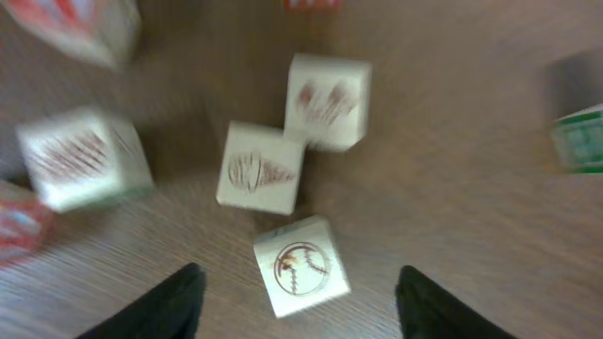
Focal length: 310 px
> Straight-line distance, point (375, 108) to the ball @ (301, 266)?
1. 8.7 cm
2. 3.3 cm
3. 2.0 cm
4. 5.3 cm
1
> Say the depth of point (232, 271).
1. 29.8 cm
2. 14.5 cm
2
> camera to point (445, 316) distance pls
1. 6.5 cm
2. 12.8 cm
1
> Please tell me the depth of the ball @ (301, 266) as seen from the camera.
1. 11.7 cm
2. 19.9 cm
1
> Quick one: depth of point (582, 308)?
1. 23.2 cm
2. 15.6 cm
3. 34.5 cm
2
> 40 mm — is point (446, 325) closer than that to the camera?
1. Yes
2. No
2
